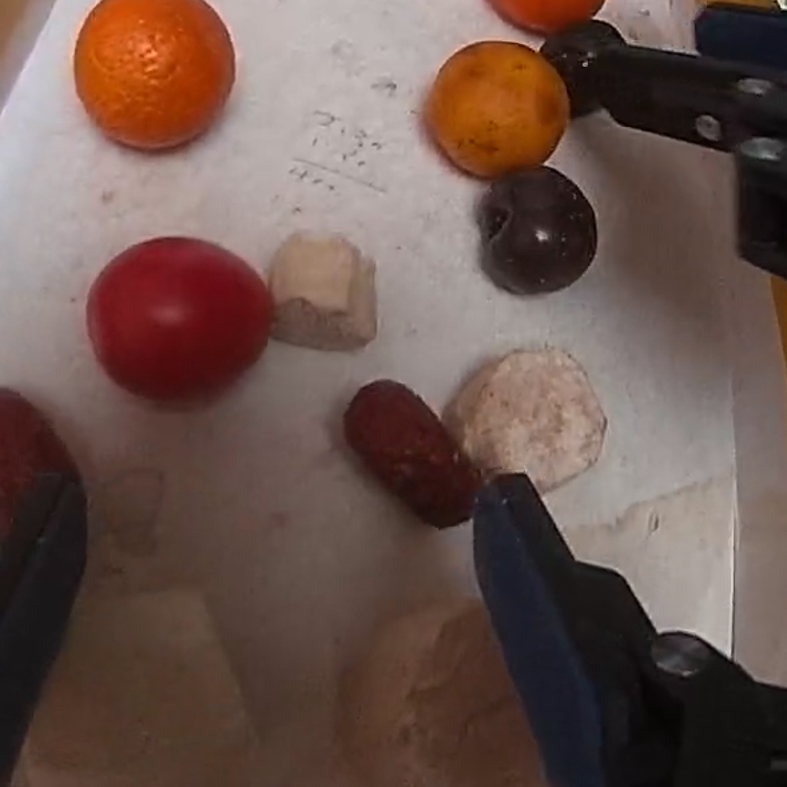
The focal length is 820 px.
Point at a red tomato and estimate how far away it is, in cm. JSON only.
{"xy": [177, 314], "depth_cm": 13.4}
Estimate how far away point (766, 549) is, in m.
0.143
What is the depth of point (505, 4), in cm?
20.9
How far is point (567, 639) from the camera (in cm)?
8.0
